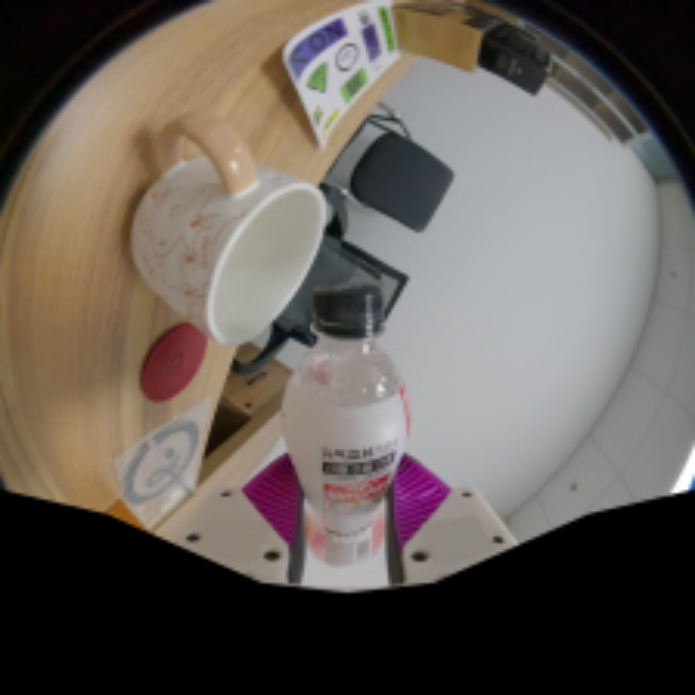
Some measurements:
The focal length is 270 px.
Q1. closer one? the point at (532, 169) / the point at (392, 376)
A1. The point at (392, 376)

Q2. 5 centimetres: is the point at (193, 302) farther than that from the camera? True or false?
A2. True

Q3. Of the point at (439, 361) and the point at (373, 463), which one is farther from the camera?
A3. The point at (439, 361)

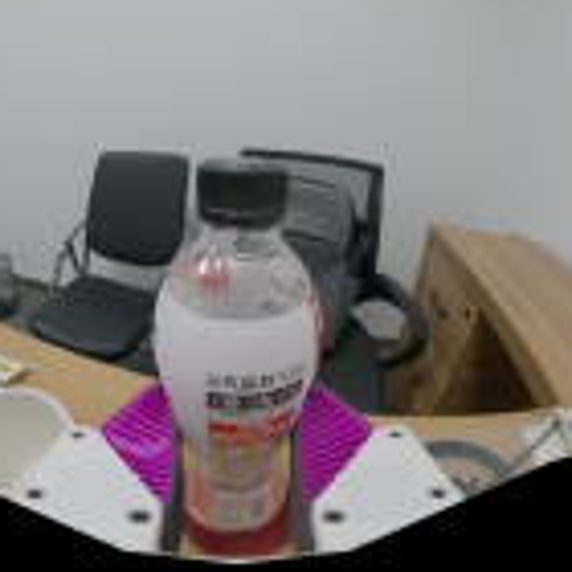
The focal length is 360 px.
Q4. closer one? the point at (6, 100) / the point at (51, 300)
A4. The point at (51, 300)

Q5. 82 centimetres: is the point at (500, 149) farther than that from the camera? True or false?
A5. True

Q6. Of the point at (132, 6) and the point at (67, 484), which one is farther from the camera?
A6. The point at (132, 6)

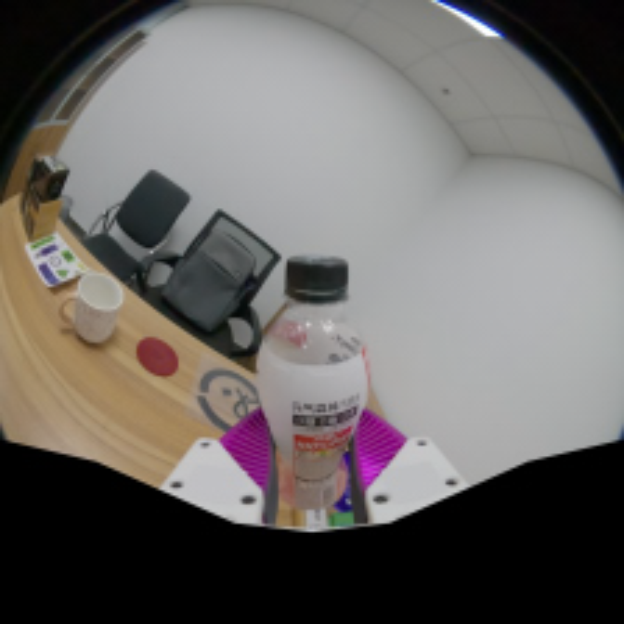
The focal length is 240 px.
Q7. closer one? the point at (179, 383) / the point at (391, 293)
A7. The point at (179, 383)

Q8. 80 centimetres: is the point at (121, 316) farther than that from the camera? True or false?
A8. False

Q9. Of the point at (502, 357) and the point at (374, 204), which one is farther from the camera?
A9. The point at (374, 204)

